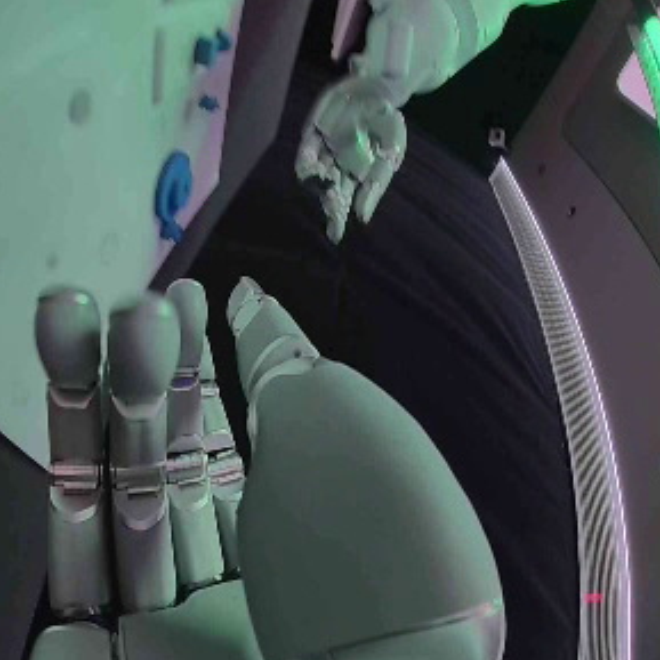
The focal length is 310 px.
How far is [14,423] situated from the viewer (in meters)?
0.13

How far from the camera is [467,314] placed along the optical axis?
1567 millimetres

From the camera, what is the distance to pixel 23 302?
0.13m

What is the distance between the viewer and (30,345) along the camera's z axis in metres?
0.14

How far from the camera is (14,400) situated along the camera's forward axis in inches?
5.08
